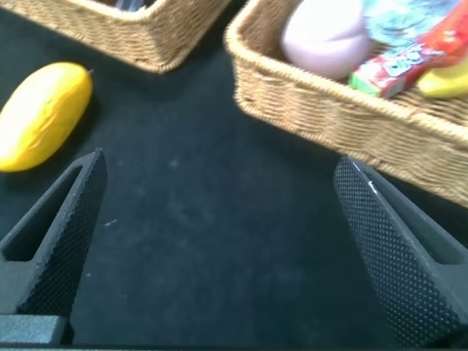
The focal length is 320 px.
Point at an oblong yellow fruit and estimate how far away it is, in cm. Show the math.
Location: (46, 105)
Edge pixels: (1, 170), (74, 65)
Size in pixels = √((74 - 1)² + (170 - 65)²) = 128 px
Physical size ≈ 11.6 cm
Depth = focal length × physical size / size in pixels = 320 × 11.6 / 128 = 29.0 cm
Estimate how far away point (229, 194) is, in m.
0.245
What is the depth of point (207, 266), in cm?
22.7
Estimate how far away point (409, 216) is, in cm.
9.2
